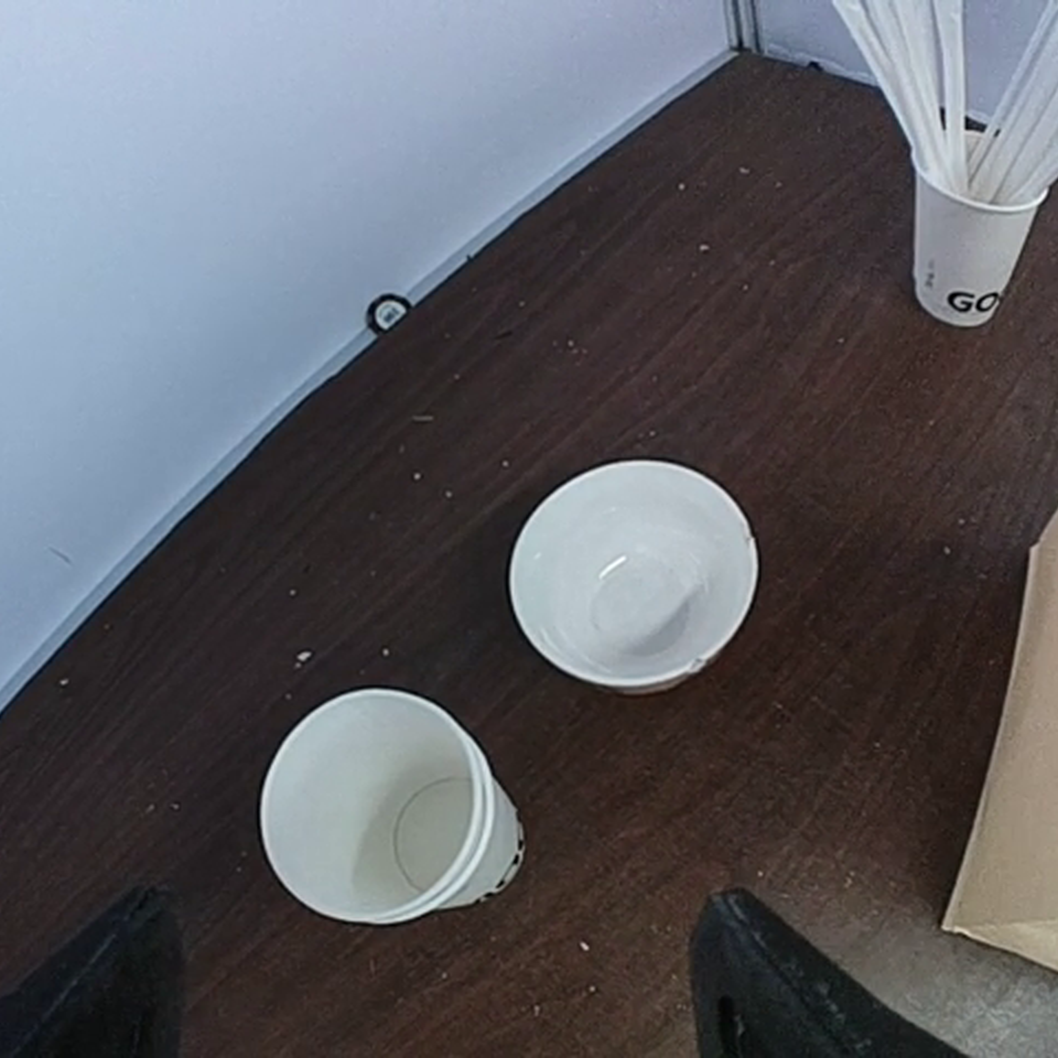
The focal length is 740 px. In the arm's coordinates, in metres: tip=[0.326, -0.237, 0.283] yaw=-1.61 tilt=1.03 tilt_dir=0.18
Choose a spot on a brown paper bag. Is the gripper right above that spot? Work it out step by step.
Brown paper bag: pixel (1037, 891)
Going straight down, the gripper lands at: (633, 954)
Offset right in the picture ≈ 0.158 m
Offset up in the picture ≈ -0.006 m (as if seen from straight overhead; perspective puts the point's pixel above the landing spot)
Picture right, in the arm's axes = (cos(yaw), sin(yaw)) = (cos(-1.61), sin(-1.61)) = (-0.039, -0.999)
Picture up, in the arm's axes = (-sin(yaw), cos(yaw)) = (0.999, -0.039)
Move = offset right · picture right + offset up · picture up = 0.158 · (-0.039, -0.999) + (-0.006) · (0.999, -0.039) = (-0.012, -0.158) m
New position = tip + move = (0.326, -0.237) + (-0.012, -0.158) = (0.314, -0.395) m
Length of the move = √((-0.012)² + (-0.158)²) = 0.158 m
Lined up (within 0.02 m)? 0.158 ≥ 0.02, so no
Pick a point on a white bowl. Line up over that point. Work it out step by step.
White bowl: pixel (635, 567)
Going straight down, the gripper lands at: (633, 954)
Offset right in the picture ≈ 0.022 m
Offset up in the picture ≈ 0.195 m
Picture right, in the arm's axes = (cos(yaw), sin(yaw)) = (cos(-1.61), sin(-1.61)) = (-0.039, -0.999)
Picture up, in the arm's axes = (-sin(yaw), cos(yaw)) = (0.999, -0.039)
Move = offset right · picture right + offset up · picture up = 0.022 · (-0.039, -0.999) + 0.195 · (0.999, -0.039) = (0.194, -0.030) m
New position = tip + move = (0.326, -0.237) + (0.194, -0.030) = (0.520, -0.267) m
Length of the move = √(0.194² + (-0.030)²) = 0.196 m
Lined up before moving (within 0.02 m)? 0.196 ≥ 0.02, so no
